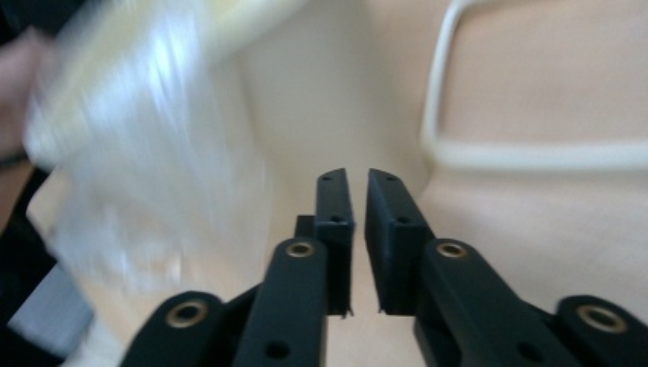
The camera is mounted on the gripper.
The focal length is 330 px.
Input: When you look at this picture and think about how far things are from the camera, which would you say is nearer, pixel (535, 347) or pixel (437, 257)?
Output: pixel (535, 347)
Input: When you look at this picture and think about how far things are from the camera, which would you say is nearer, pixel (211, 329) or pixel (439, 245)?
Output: pixel (211, 329)
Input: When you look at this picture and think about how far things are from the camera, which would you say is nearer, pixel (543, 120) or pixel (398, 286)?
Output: pixel (398, 286)
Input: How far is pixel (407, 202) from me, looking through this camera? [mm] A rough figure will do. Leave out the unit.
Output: 91
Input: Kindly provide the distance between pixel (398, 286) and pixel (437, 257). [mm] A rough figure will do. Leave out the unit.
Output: 15
